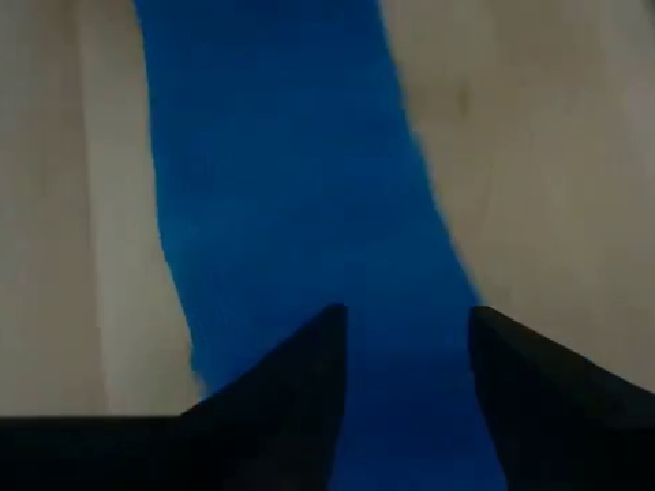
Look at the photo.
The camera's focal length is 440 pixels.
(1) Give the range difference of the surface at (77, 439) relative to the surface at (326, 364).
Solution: -4.2 centimeters
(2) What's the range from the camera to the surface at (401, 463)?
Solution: 14.7 centimeters
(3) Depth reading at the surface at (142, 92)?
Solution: 19.3 centimeters
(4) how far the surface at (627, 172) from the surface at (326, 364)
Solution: 15.9 centimeters
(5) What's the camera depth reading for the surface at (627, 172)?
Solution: 16.8 centimeters
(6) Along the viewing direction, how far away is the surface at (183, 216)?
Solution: 17.7 centimeters
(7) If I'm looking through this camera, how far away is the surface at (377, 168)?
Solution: 17.6 centimeters
